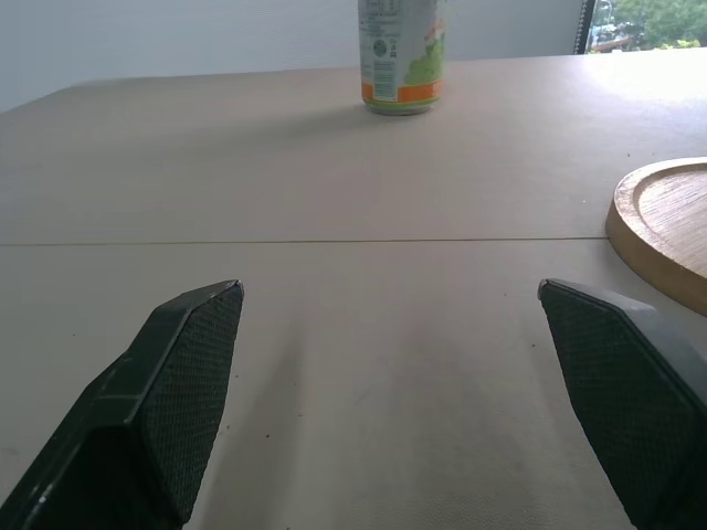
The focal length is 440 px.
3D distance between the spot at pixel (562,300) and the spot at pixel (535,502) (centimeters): 5
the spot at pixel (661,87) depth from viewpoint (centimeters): 38
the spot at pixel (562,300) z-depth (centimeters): 9
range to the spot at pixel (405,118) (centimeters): 36
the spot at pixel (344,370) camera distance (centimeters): 14
